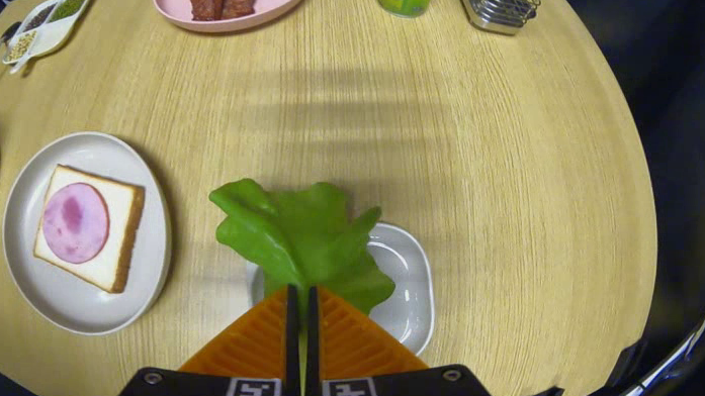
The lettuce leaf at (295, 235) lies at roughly 0.169 m from the camera.
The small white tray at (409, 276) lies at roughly 0.255 m from the camera.
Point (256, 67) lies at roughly 0.300 m from the camera.
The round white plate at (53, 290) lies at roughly 0.206 m from the camera.
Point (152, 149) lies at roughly 0.266 m from the camera.
